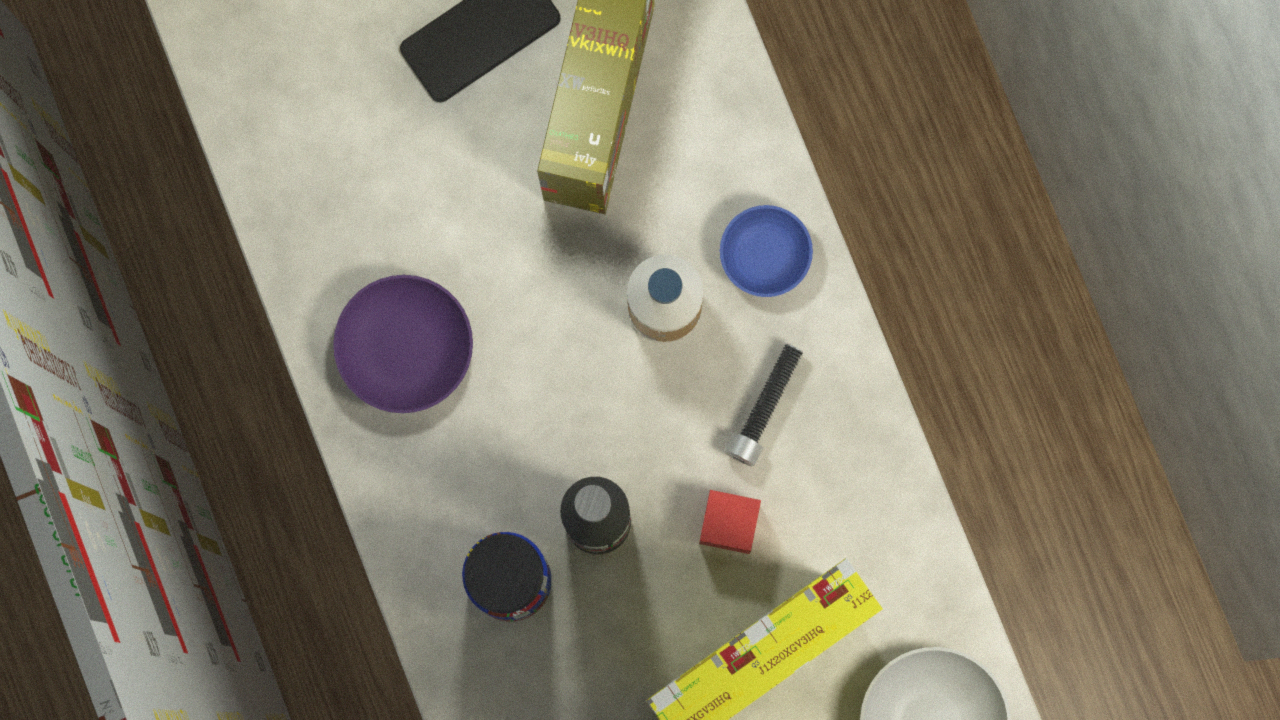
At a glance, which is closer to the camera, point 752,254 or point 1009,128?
point 752,254

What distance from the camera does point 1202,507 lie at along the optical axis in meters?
3.30

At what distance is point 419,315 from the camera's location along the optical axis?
277.2 cm

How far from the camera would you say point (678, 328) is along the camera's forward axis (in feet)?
8.80

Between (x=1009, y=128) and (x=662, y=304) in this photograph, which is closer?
(x=662, y=304)

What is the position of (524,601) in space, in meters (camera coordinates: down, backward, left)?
(0.208, -2.612, 0.100)

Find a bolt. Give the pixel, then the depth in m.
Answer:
(763, 409), 2.740 m

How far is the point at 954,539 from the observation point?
274.9cm

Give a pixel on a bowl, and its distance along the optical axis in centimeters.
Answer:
(766, 251), 277.7 centimeters

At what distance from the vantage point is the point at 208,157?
2.79m

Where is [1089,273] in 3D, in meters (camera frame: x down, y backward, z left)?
(-0.097, -3.414, -0.507)

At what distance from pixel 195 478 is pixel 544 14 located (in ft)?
2.82

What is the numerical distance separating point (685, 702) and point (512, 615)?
0.794ft

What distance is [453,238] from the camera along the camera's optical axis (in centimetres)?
278.5

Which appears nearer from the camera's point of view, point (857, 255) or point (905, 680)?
point (905, 680)

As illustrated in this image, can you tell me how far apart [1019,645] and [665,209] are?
87.4cm

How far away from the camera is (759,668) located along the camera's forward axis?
2449mm

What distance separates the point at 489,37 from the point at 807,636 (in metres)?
0.68

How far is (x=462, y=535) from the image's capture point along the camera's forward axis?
2752 millimetres
